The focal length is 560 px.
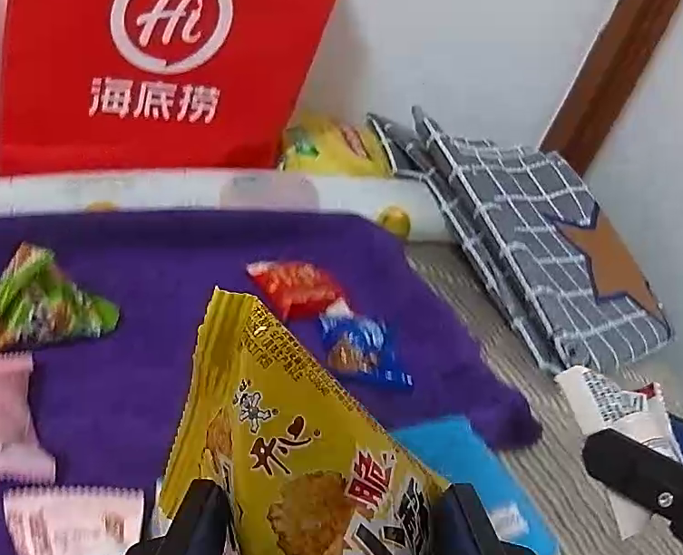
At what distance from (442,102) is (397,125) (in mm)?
79

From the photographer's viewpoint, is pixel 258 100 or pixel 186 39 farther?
pixel 258 100

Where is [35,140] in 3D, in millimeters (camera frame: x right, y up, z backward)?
(-214, 104, -348)

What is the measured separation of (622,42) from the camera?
0.63 meters

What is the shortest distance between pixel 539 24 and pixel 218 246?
1.613ft

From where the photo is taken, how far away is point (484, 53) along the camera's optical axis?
0.61 m

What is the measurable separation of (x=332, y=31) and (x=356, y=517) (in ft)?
1.66

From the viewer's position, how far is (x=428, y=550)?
11.1 cm

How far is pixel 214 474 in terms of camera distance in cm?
11.5

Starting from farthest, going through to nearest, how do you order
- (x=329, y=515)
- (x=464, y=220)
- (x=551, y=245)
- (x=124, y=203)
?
(x=551, y=245) > (x=464, y=220) > (x=124, y=203) > (x=329, y=515)

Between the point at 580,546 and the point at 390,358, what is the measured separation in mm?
168

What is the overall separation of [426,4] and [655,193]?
379 millimetres

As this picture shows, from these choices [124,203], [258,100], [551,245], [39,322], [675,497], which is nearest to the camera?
[675,497]

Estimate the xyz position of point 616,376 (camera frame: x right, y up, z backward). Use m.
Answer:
(0.254, -0.085, -0.466)

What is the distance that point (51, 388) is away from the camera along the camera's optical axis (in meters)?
0.25

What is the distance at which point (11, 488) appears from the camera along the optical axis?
0.19 metres

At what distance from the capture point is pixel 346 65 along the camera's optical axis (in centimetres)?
55.0

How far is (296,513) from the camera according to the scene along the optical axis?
0.340 ft

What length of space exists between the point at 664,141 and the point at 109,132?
64.1 cm

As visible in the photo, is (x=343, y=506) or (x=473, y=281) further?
(x=473, y=281)

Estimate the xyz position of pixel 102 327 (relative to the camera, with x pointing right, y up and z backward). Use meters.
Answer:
(-0.133, -0.025, -0.291)

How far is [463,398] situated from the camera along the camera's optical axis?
328 mm

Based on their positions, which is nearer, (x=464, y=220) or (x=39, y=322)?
(x=39, y=322)
